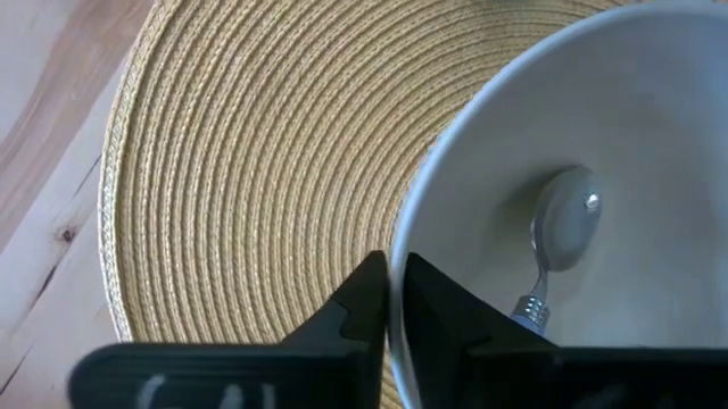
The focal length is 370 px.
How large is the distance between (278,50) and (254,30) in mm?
12

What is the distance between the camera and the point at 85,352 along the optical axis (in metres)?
0.16

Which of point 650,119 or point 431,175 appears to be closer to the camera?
point 431,175

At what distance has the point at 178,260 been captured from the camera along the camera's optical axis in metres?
0.16

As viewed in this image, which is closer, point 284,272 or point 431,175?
point 431,175

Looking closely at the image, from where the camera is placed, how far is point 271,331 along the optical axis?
0.559 feet

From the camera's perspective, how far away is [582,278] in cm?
15.7

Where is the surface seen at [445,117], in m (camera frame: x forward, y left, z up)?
(0.165, -0.035, 0.040)

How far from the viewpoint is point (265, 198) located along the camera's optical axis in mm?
162

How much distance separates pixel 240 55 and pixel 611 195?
16.5 centimetres

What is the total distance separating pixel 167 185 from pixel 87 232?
40 millimetres

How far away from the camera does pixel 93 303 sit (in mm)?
160

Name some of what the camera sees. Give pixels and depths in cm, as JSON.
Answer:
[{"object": "metal spoon", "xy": [565, 222], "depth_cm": 15.0}, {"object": "round woven placemat", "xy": [251, 170], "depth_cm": 15.8}]

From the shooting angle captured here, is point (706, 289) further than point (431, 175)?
Yes

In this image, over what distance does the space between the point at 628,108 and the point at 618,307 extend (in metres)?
0.08

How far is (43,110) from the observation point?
0.482ft

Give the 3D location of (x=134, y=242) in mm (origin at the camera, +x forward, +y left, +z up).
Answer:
(159, 101, -15)

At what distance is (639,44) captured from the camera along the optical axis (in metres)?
0.11
